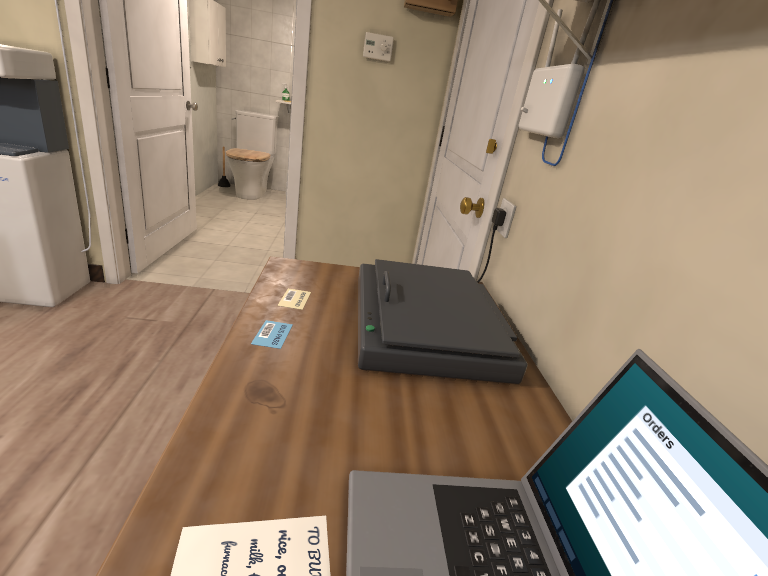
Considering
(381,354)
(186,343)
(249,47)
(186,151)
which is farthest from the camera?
(249,47)

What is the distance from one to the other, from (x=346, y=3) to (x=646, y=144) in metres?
1.700

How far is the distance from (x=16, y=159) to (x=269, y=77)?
121.79 inches

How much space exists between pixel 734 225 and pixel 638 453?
26.3 centimetres

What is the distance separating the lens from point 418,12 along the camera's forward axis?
182.6 cm

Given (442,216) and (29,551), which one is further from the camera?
(442,216)

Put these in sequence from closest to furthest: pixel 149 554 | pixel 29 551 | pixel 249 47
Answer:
pixel 149 554 → pixel 29 551 → pixel 249 47

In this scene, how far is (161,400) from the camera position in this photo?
157.0cm

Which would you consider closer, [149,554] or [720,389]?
[149,554]

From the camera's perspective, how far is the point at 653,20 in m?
0.593

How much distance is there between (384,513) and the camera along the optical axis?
45.3 centimetres

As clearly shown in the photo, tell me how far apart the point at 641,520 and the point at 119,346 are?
2029 millimetres

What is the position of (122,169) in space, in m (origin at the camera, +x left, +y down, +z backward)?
(1.394, -0.632, -2.166)

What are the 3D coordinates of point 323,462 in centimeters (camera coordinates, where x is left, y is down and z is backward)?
(7.8, 22.4, -52.1)

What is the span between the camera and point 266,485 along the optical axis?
18.88 inches

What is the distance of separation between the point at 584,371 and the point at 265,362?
1.724ft

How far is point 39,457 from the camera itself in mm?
1279

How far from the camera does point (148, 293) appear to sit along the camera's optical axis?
2.263 meters

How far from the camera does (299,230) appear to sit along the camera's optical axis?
7.327ft

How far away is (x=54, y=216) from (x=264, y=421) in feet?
6.611

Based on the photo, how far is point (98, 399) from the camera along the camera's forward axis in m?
1.526

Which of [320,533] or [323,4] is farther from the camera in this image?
[323,4]

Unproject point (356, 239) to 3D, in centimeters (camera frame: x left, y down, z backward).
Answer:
(15.4, -27.1, -227.4)
